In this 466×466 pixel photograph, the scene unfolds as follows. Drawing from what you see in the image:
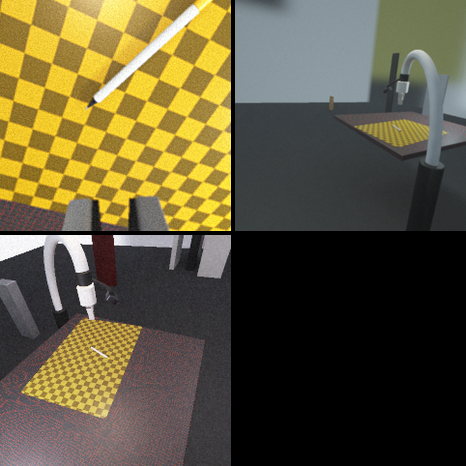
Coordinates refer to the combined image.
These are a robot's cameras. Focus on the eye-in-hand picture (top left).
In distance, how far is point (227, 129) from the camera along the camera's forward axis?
0.956 ft

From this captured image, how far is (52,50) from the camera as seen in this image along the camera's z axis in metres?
0.24

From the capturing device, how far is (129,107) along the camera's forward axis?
0.885ft

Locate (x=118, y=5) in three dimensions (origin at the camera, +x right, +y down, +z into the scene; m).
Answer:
(0.002, -0.082, 0.228)

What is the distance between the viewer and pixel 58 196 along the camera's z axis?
32.0 cm

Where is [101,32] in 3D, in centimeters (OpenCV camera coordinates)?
(-1.2, -6.5, 23.6)

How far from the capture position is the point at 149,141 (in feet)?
0.95

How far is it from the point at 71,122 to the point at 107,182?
3.55 inches

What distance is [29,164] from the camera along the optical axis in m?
0.29

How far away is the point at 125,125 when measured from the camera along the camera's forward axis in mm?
279

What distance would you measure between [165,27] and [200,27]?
1.14 inches

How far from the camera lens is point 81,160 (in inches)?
11.65
